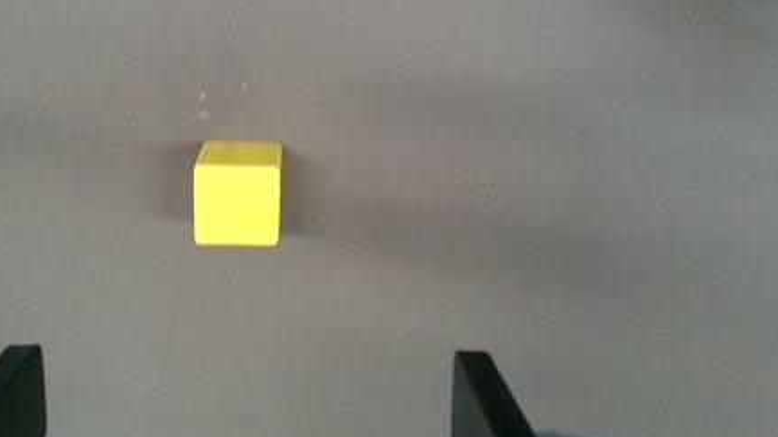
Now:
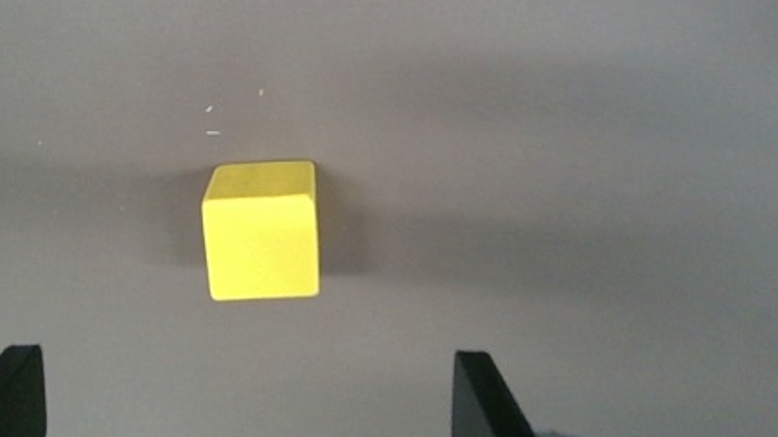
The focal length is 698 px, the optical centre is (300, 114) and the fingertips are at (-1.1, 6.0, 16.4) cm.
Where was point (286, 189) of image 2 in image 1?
[260, 161]
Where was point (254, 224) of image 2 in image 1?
[233, 187]
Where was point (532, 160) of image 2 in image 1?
[457, 157]
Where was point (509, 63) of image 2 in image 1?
[444, 79]
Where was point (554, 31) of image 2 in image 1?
[480, 57]
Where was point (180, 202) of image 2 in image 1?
[172, 168]
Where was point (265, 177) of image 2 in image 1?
[243, 151]
